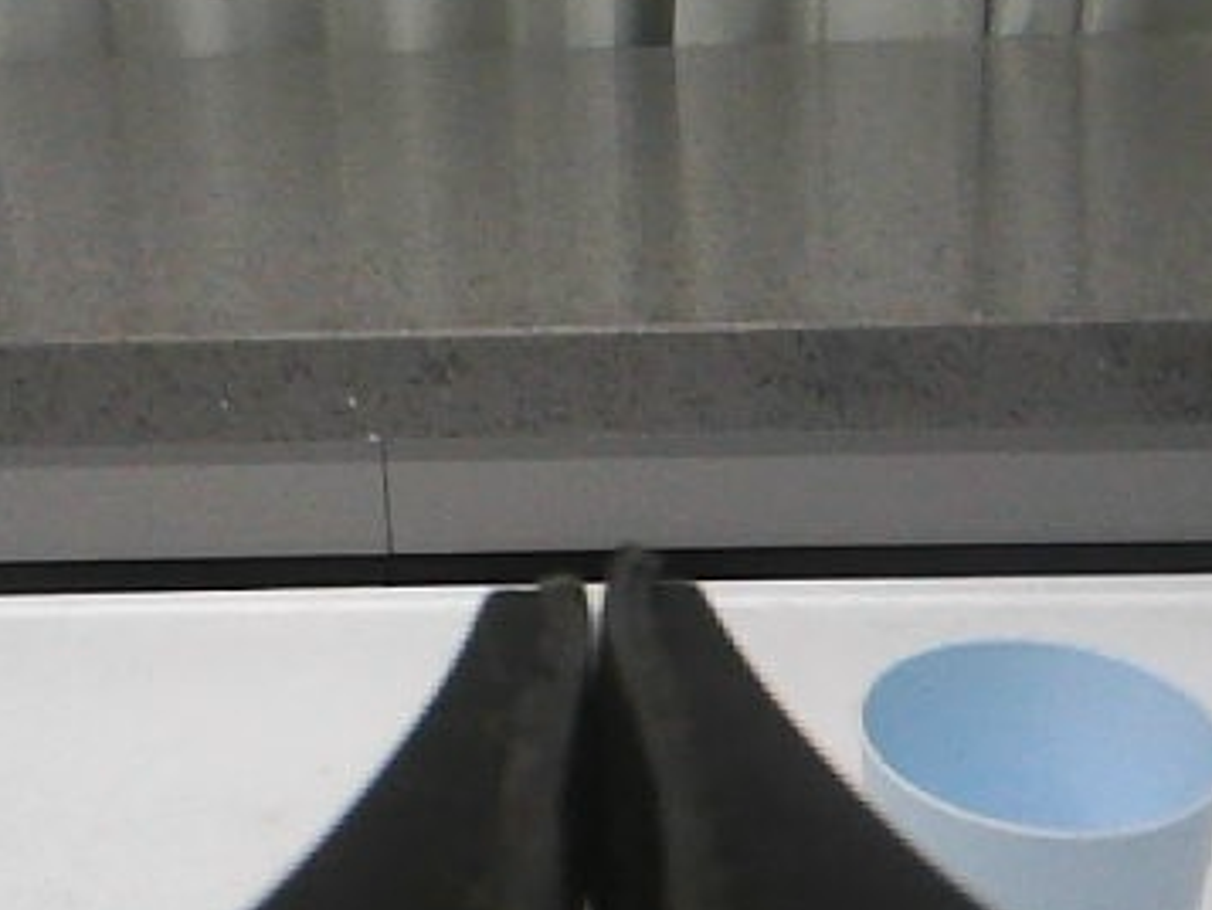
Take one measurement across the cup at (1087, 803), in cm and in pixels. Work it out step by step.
True size ≈ 7.8 cm
Edge pixels: (887, 674), (1204, 878)
Apparent size = √((1204 - 887)² + (878 - 674)²) = 377 px
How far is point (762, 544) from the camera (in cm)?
61.3
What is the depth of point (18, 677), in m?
0.552
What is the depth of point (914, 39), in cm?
114.8
